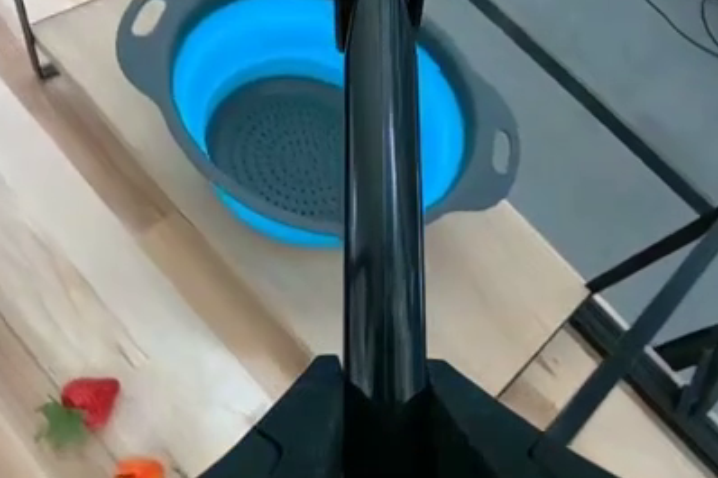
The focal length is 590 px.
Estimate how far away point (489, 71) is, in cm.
181.0
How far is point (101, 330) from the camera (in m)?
0.385
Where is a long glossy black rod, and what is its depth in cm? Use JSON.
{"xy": [386, 413], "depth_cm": 8.9}
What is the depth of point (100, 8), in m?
0.432
